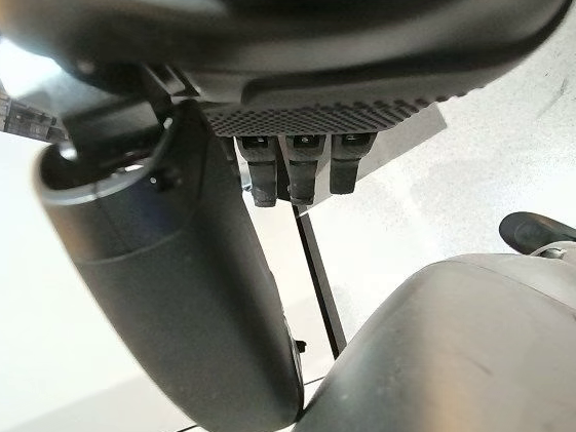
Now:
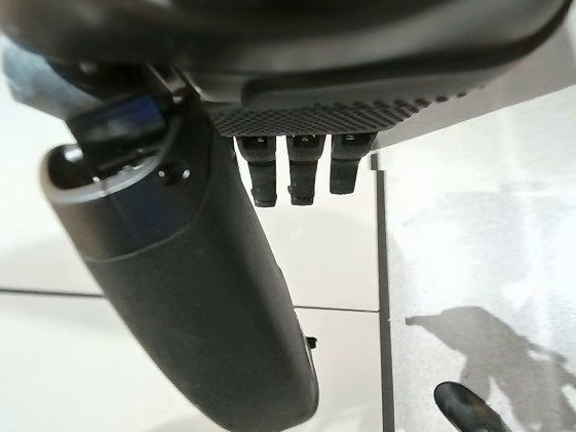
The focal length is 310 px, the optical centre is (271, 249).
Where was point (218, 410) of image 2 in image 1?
on the gripper
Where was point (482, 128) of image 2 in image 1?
[378, 179]
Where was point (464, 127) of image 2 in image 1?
[365, 180]
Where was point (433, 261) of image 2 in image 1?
[372, 300]
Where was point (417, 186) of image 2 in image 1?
[343, 236]
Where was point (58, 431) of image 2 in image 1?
out of view
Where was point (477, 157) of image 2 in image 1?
[381, 204]
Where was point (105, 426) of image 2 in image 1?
out of view
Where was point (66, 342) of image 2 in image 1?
out of view
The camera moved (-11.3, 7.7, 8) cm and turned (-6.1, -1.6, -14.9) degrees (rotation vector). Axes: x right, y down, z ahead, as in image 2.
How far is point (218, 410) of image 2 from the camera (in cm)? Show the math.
Match in image 1: it moves with the camera, so can't triangulate
Depth ≈ 8.1 cm
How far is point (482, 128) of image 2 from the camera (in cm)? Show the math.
Match in image 1: (378, 179)
Lens distortion: small
Without the rotation = (378, 179) rotated by (6.1, 1.6, 14.9) degrees = (410, 175)
Disparity in x = 410 - 482 = -72 px
Pixels from centre = 410 - 271 = 139 px
Depth = (focal length · move right - pixels from centre · move ahead) / disparity = (310 · (-11.3) - 139 · 8) / (-72) = (-3503 - 1112) / (-72) = -4615 / (-72) = 64.1 cm
